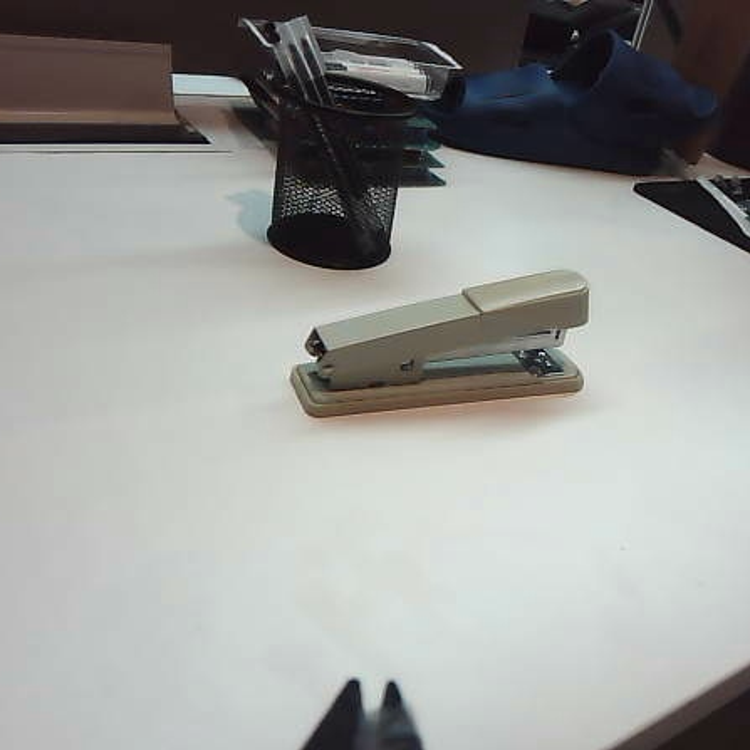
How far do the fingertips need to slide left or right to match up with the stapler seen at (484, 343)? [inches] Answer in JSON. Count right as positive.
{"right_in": 1.0}

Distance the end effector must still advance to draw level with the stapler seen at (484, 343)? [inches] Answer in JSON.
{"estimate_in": 11.1}

